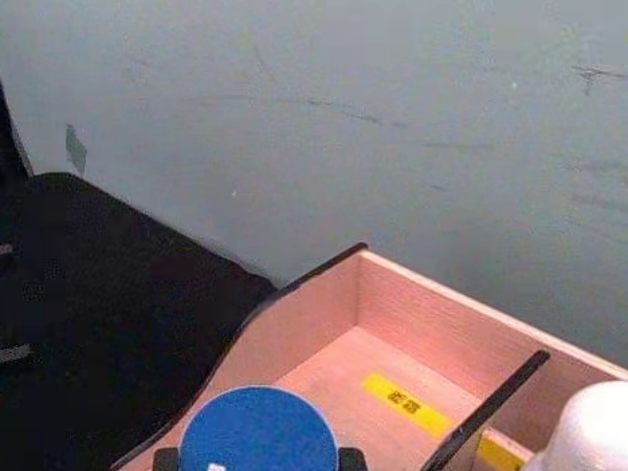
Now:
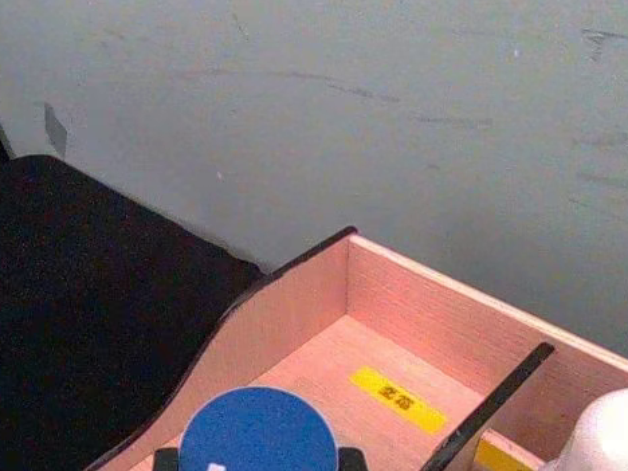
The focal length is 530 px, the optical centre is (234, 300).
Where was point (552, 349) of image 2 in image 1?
[548, 356]
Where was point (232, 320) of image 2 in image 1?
[250, 329]
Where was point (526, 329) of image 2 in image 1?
[525, 338]
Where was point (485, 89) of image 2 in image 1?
[486, 118]
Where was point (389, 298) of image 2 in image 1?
[398, 310]
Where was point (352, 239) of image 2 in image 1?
[363, 254]
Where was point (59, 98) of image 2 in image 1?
[81, 119]
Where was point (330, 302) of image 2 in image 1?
[342, 314]
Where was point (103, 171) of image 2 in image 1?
[121, 188]
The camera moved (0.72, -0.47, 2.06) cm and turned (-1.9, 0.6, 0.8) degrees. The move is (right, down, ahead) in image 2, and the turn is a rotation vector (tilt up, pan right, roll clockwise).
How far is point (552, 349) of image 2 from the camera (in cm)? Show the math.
In image 1: (548, 356)
Lens distortion: small
Corrected for the turn = (548, 356) rotated by (1.9, -0.6, -0.8) degrees = (540, 334)
Shift in y = 334 - 349 = -15 px
Pixels from centre = 334 - 300 = 34 px
Depth = (focal length * move down - pixels from centre * move ahead) / shift = (530 * (-0.47) - 34 * 2.06) / (-15) = (-249.1 - 70.04) / (-15) = -319.14 / (-15) = 21.3 cm
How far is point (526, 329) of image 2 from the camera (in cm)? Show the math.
In image 1: (525, 338)
Lens distortion: small
Corrected for the turn = (525, 338) rotated by (1.9, -0.6, -0.8) degrees = (518, 316)
Shift in y = 316 - 329 = -13 px
Pixels from centre = 316 - 300 = 16 px
Depth = (focal length * move down - pixels from centre * move ahead) / shift = (530 * (-0.47) - 16 * 2.06) / (-13) = (-249.1 - 32.96) / (-13) = -282.06 / (-13) = 21.7 cm
